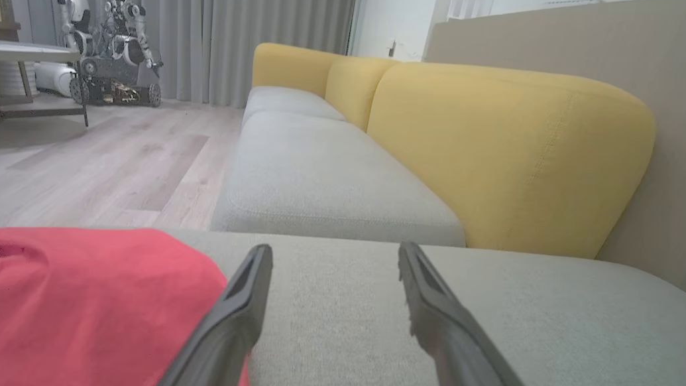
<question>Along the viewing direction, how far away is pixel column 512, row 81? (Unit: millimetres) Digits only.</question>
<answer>802</answer>
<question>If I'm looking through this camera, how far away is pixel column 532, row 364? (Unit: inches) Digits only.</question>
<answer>11.9</answer>
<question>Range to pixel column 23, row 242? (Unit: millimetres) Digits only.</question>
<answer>198</answer>
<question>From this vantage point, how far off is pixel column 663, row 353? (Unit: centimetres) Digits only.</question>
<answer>35.5</answer>
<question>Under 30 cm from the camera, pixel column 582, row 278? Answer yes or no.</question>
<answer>No</answer>
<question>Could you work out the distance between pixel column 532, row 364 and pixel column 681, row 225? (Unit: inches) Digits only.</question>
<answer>25.0</answer>
